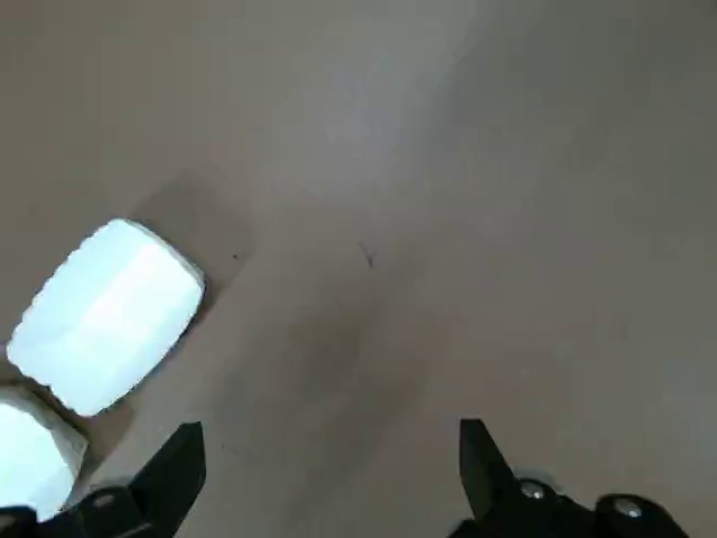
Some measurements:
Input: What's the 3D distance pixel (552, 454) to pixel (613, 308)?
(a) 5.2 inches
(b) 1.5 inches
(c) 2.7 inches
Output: (a)
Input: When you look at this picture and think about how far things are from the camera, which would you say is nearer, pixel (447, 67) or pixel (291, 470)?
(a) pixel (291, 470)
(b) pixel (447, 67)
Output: (b)
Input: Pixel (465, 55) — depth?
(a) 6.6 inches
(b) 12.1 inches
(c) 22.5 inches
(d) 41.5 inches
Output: (b)
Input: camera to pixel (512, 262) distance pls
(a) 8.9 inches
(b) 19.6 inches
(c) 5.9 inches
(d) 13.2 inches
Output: (d)
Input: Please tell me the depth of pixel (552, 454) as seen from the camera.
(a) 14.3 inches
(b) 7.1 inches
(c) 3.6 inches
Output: (a)
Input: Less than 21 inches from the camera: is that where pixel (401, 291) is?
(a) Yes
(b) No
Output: (a)
